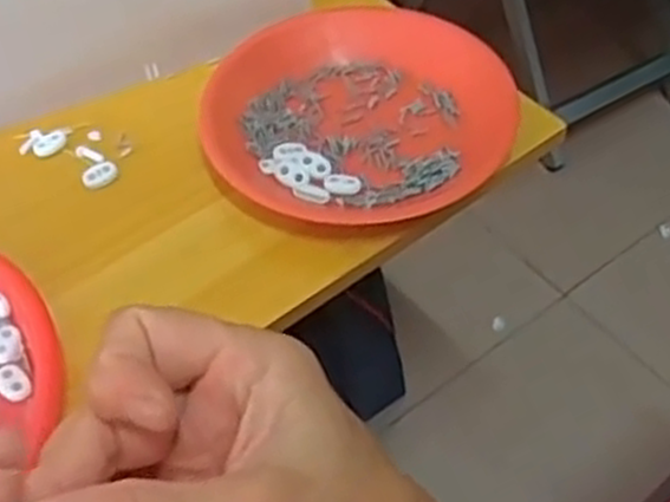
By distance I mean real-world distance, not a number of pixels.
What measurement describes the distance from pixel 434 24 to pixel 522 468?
0.576 meters

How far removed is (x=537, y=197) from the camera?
3.839ft

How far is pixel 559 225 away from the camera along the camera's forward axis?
115.7cm

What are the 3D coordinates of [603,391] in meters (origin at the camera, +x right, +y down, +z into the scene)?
(0.289, 0.150, 1.022)

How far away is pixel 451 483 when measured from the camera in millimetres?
1048

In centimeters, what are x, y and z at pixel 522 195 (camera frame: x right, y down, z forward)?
(23.5, -7.1, 116.8)

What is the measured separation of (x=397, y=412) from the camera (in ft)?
3.517

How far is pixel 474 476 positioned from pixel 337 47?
0.583m

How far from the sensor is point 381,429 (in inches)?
42.30

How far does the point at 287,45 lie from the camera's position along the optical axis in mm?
625

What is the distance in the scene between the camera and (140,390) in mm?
243

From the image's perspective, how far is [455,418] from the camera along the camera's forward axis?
1.059m

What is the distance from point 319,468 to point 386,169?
35.2 centimetres

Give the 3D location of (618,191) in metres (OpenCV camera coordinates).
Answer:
(0.355, -0.075, 1.173)

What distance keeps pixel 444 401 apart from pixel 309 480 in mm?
846

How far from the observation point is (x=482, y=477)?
103.7 cm
